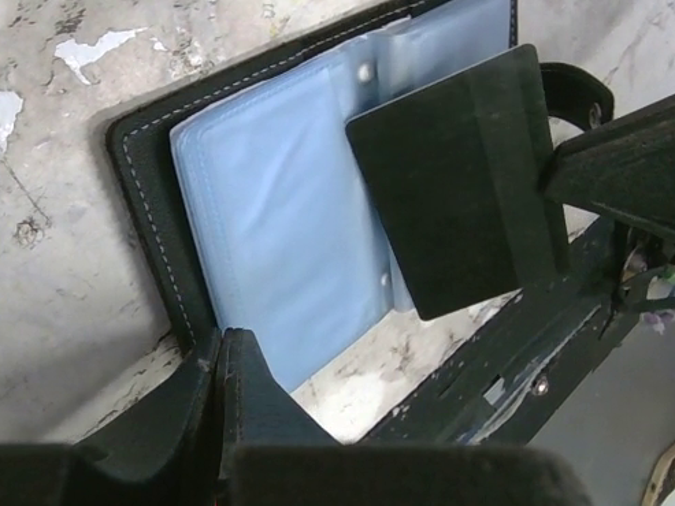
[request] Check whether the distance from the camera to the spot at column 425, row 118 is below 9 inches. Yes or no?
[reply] Yes
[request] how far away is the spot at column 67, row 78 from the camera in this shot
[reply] 115 millimetres
